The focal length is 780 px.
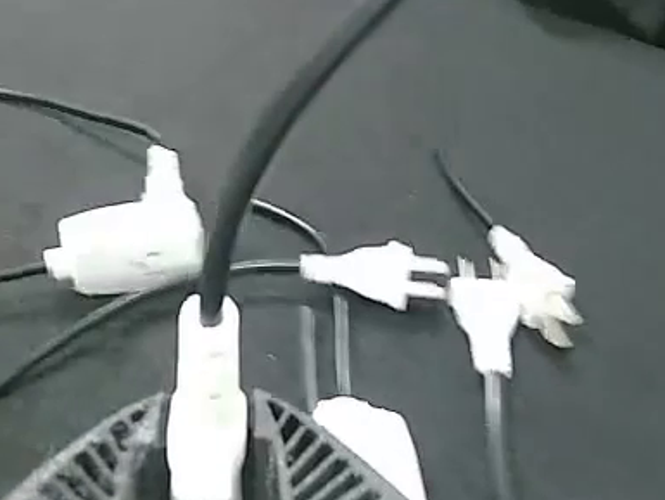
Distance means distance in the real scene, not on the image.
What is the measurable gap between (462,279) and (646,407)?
3.07 inches

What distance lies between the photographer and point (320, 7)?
44.8 centimetres

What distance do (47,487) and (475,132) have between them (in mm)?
312

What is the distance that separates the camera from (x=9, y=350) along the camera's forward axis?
28.1 cm

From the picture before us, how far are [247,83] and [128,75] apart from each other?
0.201 feet

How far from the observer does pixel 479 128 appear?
382mm

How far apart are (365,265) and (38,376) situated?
0.130 metres

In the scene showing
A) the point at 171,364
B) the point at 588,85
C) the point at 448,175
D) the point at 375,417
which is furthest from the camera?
the point at 588,85

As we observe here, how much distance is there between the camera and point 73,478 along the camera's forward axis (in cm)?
10.1

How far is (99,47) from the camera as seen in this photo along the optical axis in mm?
413

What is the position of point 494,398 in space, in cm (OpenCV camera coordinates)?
(5.7, 5.2, 27.8)

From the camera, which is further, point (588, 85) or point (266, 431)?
point (588, 85)

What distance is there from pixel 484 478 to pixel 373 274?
8.8cm

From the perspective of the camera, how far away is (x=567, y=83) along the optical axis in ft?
1.339

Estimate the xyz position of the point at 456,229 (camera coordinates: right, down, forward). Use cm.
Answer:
(5.2, -0.8, 33.6)

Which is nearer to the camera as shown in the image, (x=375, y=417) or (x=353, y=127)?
(x=375, y=417)

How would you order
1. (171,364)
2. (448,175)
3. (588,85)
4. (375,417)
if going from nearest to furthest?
(375,417)
(171,364)
(448,175)
(588,85)

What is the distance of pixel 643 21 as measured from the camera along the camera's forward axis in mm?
450

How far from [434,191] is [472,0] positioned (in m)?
0.158

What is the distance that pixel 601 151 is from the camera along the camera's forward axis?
1.230 feet

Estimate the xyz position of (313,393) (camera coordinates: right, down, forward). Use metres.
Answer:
(-0.007, 0.051, 0.277)

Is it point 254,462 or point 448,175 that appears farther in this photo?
point 448,175

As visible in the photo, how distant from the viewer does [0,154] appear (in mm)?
353
